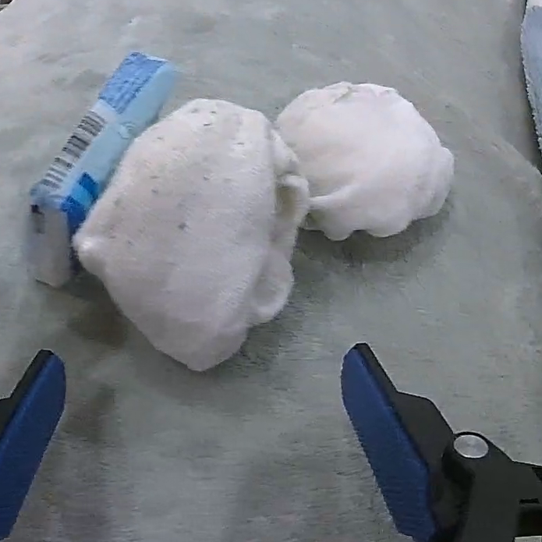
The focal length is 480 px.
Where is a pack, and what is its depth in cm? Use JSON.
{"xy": [102, 160], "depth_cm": 12.6}
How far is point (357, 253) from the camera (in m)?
0.169
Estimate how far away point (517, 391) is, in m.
0.131
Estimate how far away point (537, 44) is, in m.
0.241
